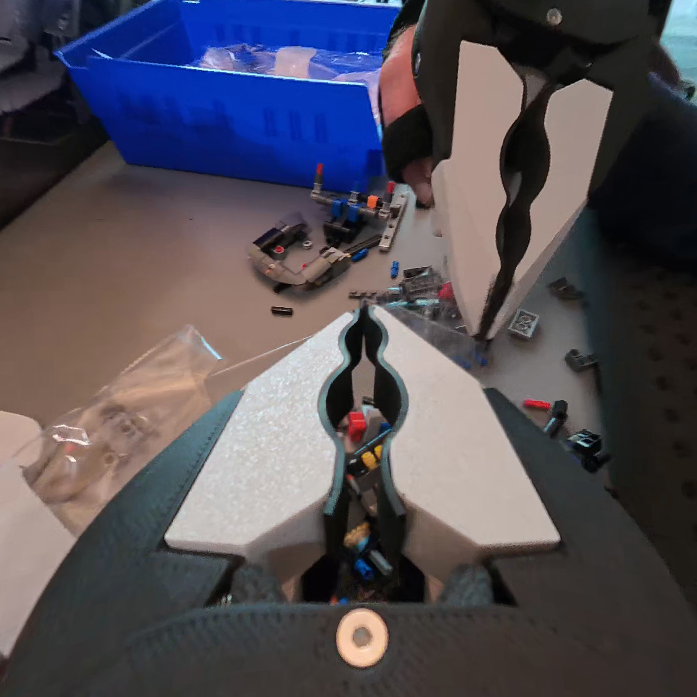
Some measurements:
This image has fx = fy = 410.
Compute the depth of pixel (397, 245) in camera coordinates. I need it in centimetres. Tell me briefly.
The camera sees pixel (397, 245) at a depth of 36 cm.
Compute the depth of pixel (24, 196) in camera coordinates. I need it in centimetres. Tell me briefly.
The camera sees pixel (24, 196) at a depth of 41 cm.
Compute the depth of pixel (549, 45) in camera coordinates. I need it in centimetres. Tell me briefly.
The camera sees pixel (549, 45) at a depth of 15 cm.
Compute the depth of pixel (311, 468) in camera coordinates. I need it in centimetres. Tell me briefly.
The camera sees pixel (311, 468) at a depth of 8 cm.
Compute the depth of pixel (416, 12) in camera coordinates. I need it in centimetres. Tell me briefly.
The camera sees pixel (416, 12) at a depth of 18 cm.
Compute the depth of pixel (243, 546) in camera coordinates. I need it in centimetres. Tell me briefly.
The camera sees pixel (243, 546) at a depth of 6 cm.
